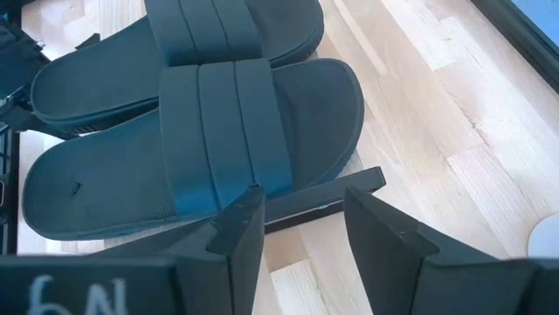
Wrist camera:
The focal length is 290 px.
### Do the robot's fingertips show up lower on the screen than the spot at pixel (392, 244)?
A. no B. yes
A

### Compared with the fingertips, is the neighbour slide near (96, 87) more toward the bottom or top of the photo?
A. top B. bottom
A

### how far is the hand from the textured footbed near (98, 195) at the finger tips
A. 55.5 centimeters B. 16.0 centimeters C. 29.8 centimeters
B

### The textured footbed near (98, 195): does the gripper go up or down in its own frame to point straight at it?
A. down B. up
A

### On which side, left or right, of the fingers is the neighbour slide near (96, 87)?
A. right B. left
B

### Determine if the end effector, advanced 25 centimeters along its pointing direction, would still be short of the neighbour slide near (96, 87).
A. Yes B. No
B

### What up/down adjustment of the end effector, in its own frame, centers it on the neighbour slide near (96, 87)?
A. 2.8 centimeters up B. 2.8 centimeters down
A

